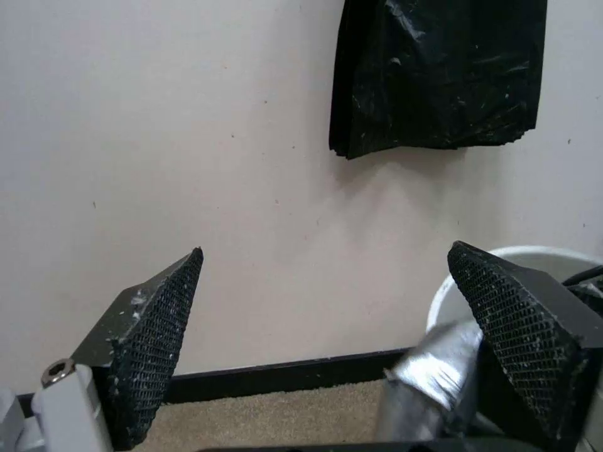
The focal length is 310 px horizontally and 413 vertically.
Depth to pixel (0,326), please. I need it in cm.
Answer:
60.0 cm
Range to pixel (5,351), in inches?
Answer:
24.3 in
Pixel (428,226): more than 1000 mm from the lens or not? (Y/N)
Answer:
N
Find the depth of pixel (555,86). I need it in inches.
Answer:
21.4 in
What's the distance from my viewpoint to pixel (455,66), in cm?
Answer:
36.4 cm
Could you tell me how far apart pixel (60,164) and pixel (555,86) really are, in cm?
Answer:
88.6 cm
